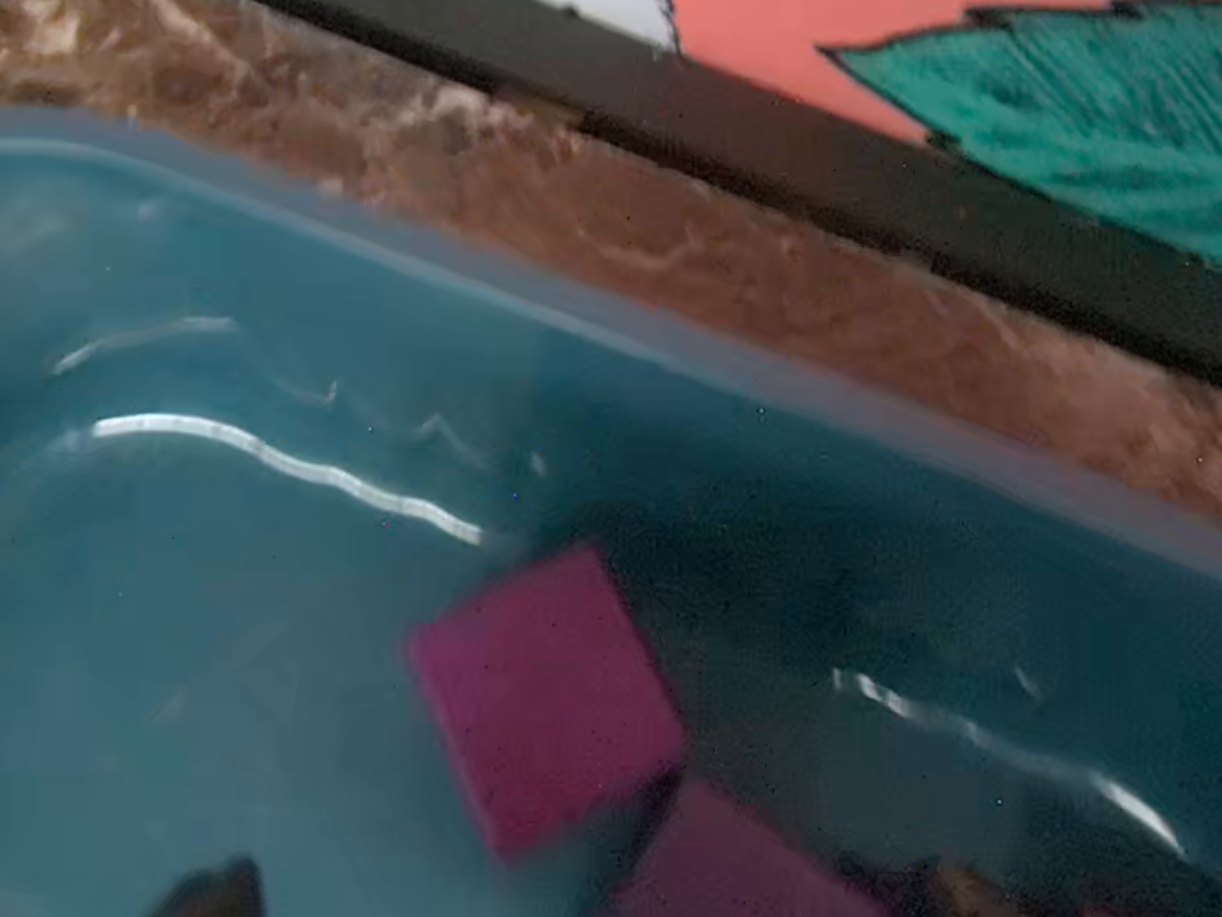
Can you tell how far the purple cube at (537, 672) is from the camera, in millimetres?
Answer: Roughly 138mm from the viewpoint.
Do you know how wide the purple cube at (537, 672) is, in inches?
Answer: 1.1in wide.
